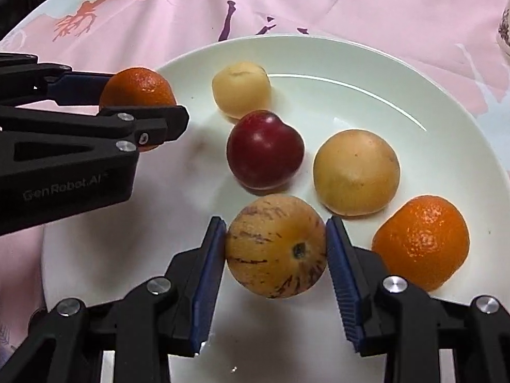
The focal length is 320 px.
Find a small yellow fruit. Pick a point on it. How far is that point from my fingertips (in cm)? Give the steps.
Where the fingertips would meet: at (280, 232), depth ≈ 12.9 cm
Small yellow fruit: at (240, 88), depth ≈ 18.4 cm
Ahead = object depth - fingertip depth = 18.4 - 12.9 = 5.5 cm
Right of the fingertips ≈ -2.3 cm
Down from the fingertips ≈ -7.0 cm
Distance = √(ahead² + right² + down²) = √(5.5² + (-2.3)² + (-7.0)²) = 9.2 cm
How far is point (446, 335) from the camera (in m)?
0.061
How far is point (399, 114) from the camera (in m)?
0.194
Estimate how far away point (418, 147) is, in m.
0.182
